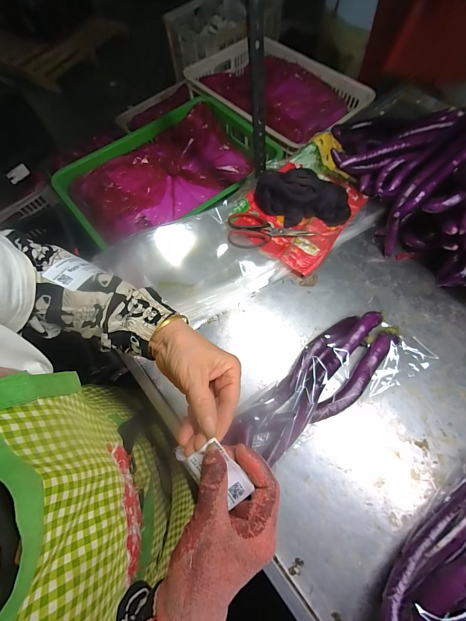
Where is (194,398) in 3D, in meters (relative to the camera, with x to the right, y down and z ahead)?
(-0.038, 0.086, 0.254)

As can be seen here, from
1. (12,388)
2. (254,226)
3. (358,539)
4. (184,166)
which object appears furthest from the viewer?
(184,166)

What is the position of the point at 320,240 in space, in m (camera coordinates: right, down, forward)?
(0.192, -0.154, 0.568)

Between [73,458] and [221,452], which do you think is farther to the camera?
[221,452]

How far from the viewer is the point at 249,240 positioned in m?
0.569

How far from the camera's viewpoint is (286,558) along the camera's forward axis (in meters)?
0.382

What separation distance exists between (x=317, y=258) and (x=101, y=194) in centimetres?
63.8

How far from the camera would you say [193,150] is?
0.874 metres

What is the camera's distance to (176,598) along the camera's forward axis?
7.71 inches

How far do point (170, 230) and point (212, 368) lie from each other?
40.6cm

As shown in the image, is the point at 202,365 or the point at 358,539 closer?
the point at 202,365

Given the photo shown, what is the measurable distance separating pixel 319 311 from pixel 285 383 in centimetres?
17.5

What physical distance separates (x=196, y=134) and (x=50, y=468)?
1.004m

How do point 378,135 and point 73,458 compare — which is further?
point 378,135

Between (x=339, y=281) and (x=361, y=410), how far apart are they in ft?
0.841

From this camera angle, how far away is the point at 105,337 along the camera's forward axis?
298 mm

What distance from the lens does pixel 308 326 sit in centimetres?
51.6

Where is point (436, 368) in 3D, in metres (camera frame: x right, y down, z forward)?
(0.370, 0.105, 0.472)

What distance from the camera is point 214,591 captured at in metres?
0.193

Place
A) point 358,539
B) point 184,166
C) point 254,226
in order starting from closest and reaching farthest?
point 358,539 < point 254,226 < point 184,166

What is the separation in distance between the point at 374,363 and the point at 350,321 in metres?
0.082

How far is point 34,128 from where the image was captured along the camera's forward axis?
0.904 m

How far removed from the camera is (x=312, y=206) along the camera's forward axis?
577 millimetres
